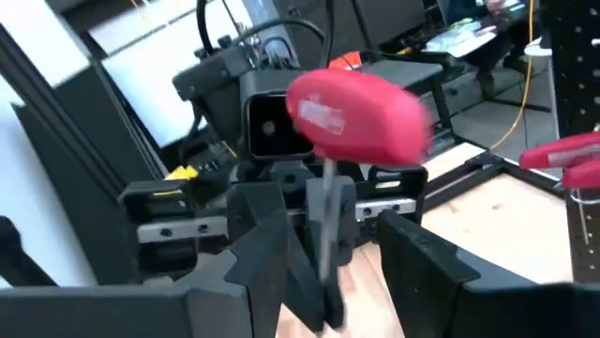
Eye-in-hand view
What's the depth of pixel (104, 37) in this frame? The depth is 279cm.
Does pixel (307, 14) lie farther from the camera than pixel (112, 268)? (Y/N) N
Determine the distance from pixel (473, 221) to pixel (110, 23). Approximately 338cm.
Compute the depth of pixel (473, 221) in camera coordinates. Around 60cm.
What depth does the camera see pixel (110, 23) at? 276cm, roughly.
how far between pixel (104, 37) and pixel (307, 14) They're about 259cm apart.
